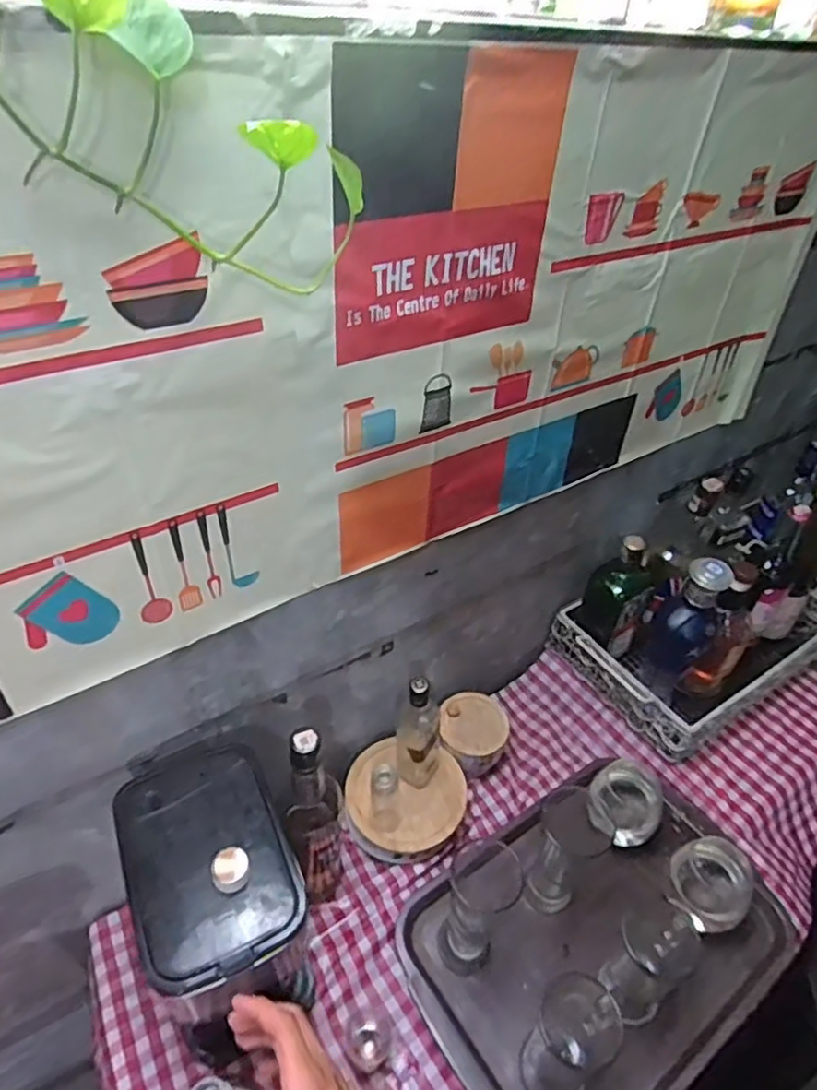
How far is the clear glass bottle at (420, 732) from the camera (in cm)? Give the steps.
Edges: (420, 676), (416, 788)
Actual span ≈ 13.8 cm
Span in the image = sqrt((420 - 416)^2 + (788 - 676)^2) = 112 px
Focal length ≈ 650 px
Depth = focal length * actual span / span in the image = 650 * 13.8 / 112 = 80.1 cm
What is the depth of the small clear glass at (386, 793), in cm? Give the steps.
Edges: (383, 763), (387, 832)
Actual span ≈ 8.3 cm
Span in the image = sqrt((387 - 383)^2 + (832 - 763)^2) = 69 px
Depth = focal length * actual span / span in the image = 650 * 8.3 / 69 = 78.2 cm
